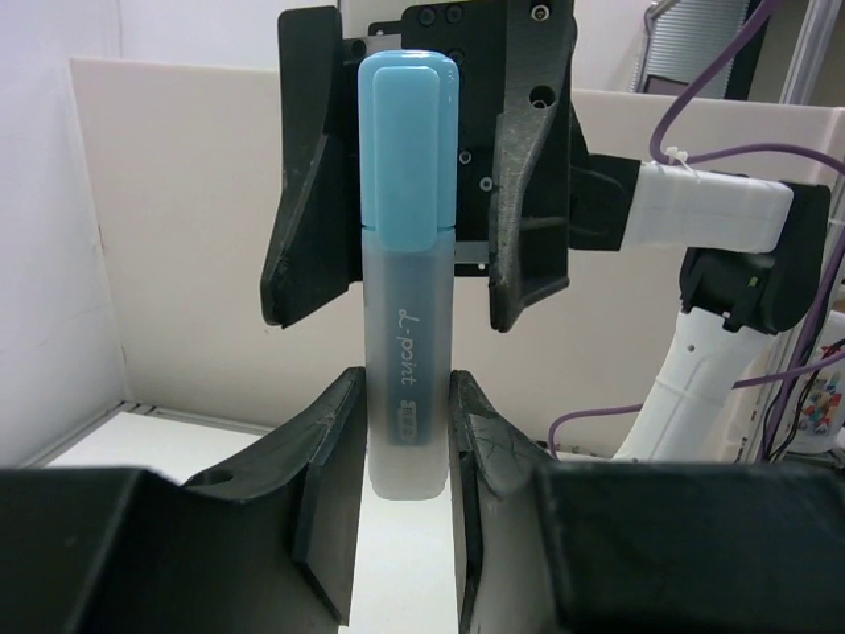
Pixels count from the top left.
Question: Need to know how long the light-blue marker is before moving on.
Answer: 11.7 centimetres

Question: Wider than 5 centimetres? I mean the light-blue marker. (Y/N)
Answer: N

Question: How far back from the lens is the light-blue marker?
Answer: 11.2 centimetres

